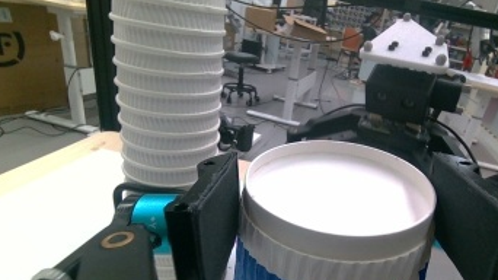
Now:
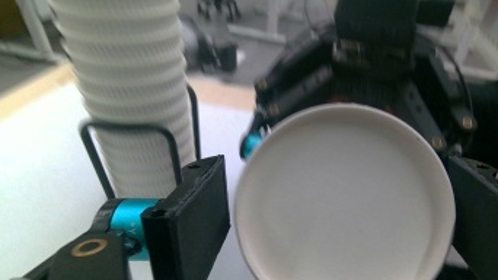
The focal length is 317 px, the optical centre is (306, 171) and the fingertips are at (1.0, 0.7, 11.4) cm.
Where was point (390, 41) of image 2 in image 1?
[409, 116]
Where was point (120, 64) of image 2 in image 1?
[164, 134]
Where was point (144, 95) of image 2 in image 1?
[180, 162]
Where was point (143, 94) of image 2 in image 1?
[179, 161]
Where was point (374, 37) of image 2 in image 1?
[395, 110]
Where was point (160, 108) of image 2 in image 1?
[191, 175]
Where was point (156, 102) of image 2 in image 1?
[188, 169]
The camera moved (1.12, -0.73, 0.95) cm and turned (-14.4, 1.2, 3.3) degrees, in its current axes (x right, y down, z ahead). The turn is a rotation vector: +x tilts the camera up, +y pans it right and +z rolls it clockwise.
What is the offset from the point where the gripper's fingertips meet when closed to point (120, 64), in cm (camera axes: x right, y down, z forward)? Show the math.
In image 1: (164, 134)
Lens distortion: small, but there's too little parallax to triangulate reliably
Depth: about 21.1 cm
Right of the camera = (x - centre x) * depth / focal length = (120 - 306) * 21.1 / 317 = -12.4 cm
Down from the camera = (y - centre y) * depth / focal length = (64 - 171) * 21.1 / 317 = -7.1 cm
Offset = (right, down, depth) - fingertips = (-12.4, -7.1, 21.1) - (1.0, 0.7, 11.4) = (-13.4, -7.8, 9.7) cm
Would closing now pinch that exact spot? no
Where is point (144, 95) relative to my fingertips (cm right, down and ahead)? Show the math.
In image 1: (180, 162)
Lens distortion: small
Corrected for the turn = (180, 162) rotated by (14.4, -1.2, -3.3) degrees = (165, 88)
Shift in x = 165 - 144 = 21 px
Pixels from centre = 165 - 306 = -141 px
Depth = (focal length * move right - pixels from centre * move ahead) / shift = (317 * 1.12 - (-141) * 0.95) / 21 = (355.04 - (-133.95)) / 21 = 488.99 / 21 = 23.3 cm
Right of the camera = (x - centre x) * depth / focal length = (144 - 306) * 23.3 / 317 = -11.9 cm
Down from the camera = (y - centre y) * depth / focal length = (95 - 171) * 23.3 / 317 = -5.6 cm
Offset = (right, down, depth) - fingertips = (-11.9, -5.6, 23.3) - (1.0, 0.7, 11.4) = (-12.9, -6.3, 11.9) cm
Would closing now pinch that exact spot? no
